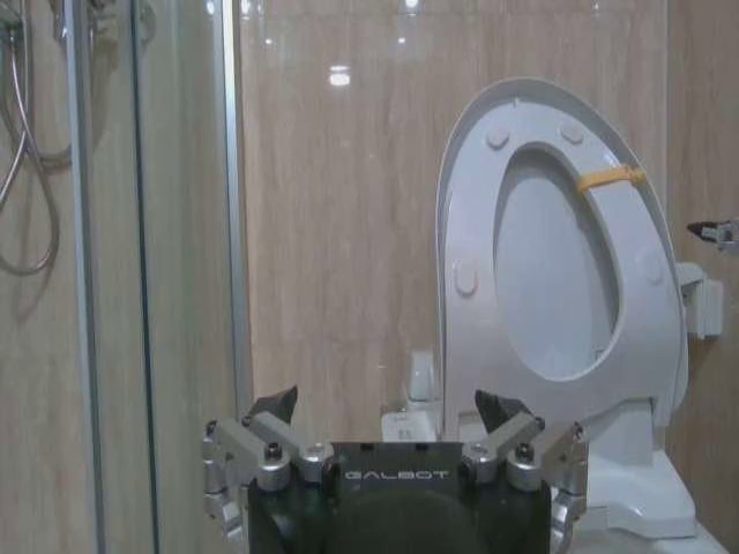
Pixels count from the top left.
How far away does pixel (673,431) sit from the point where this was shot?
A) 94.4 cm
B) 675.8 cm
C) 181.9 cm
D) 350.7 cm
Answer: A) 94.4 cm
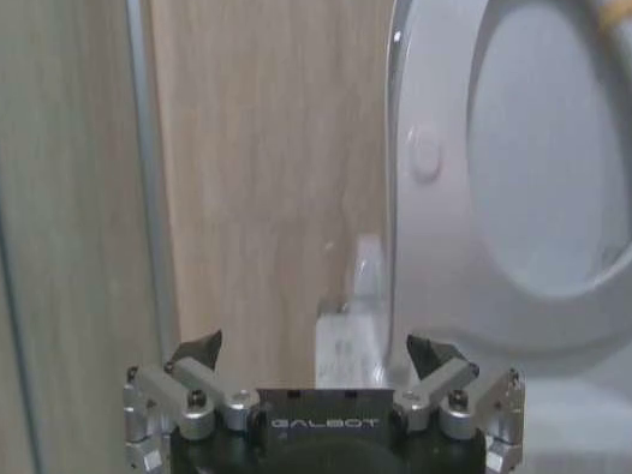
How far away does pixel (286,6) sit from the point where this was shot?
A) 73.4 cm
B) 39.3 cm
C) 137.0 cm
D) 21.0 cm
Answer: A) 73.4 cm
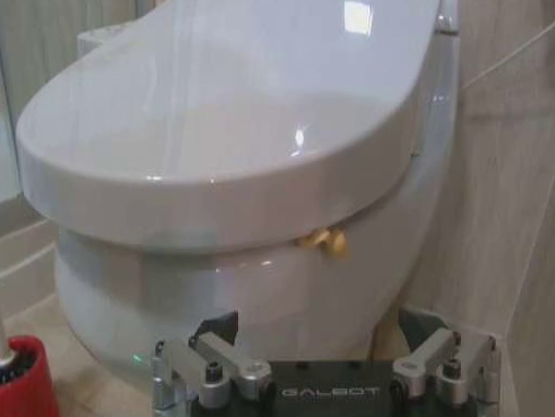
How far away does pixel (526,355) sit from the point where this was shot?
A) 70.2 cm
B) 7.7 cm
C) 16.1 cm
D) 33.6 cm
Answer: A) 70.2 cm
